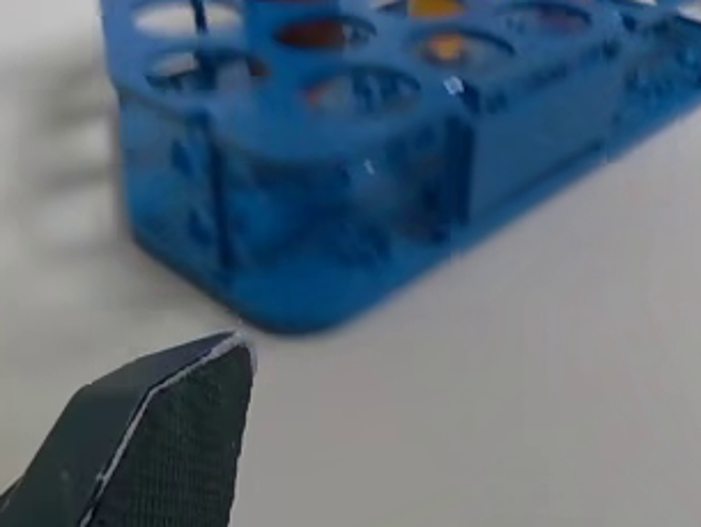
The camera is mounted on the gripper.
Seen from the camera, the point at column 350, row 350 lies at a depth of 205 millimeters.
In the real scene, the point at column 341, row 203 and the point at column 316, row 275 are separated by 30 millimeters, point to point.
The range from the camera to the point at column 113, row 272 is 230 millimeters.
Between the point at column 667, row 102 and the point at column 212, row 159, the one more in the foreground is the point at column 212, row 159.
